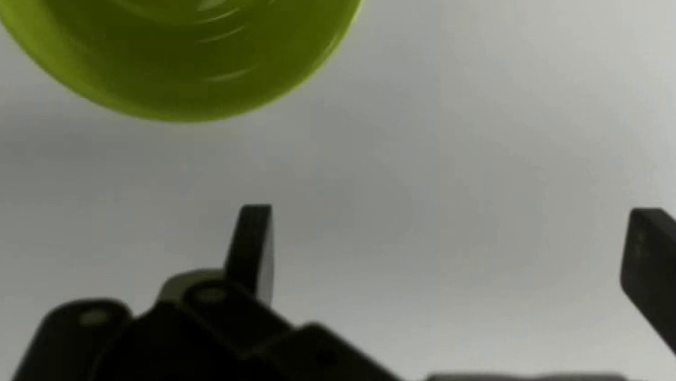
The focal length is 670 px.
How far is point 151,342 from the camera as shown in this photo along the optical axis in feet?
0.370

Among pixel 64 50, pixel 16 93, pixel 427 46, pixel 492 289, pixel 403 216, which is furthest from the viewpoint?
pixel 492 289

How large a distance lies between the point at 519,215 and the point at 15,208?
0.205m

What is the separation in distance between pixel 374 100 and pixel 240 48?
8.1 centimetres

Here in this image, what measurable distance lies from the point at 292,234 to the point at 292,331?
0.574 ft

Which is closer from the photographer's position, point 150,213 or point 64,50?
point 64,50

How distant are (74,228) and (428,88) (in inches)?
5.79

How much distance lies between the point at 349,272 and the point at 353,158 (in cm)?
5.3

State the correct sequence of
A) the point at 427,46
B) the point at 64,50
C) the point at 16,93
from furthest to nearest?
the point at 427,46 → the point at 16,93 → the point at 64,50

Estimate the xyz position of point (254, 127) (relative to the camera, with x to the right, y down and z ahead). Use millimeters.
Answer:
(-32, -24, 253)

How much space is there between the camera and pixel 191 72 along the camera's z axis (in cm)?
17.3

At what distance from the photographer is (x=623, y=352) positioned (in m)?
0.343

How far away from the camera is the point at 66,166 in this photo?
24.4cm

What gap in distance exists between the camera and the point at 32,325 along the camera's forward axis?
268mm

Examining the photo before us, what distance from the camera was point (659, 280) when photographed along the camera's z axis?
5.79 inches

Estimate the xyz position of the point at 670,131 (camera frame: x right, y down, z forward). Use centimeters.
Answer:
(14.6, -2.6, 29.4)

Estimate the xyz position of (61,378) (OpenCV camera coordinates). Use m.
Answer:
(-0.039, 0.026, 0.095)

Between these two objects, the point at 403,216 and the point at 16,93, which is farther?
the point at 403,216

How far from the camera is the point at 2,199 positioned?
0.799 ft

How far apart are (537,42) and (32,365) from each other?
222 millimetres

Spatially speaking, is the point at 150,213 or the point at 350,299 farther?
the point at 350,299

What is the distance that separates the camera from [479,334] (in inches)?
12.60

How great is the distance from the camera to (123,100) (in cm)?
14.5
